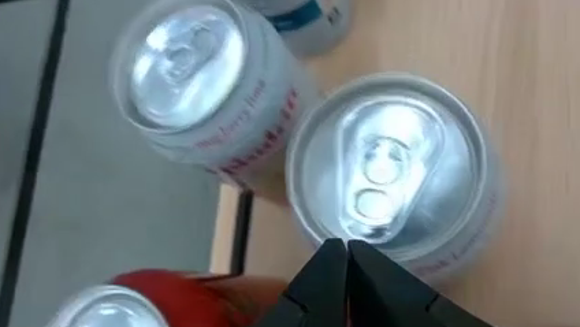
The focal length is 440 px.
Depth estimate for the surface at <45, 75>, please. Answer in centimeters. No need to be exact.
Looks like 171 cm.

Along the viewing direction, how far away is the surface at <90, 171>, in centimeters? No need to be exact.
It's 150 cm away.

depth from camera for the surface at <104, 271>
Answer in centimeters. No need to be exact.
The camera is 138 cm from the surface at <104, 271>.

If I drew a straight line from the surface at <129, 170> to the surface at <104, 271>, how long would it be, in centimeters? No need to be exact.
33 cm or so.

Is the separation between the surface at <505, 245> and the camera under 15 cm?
no

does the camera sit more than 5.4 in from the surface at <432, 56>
yes

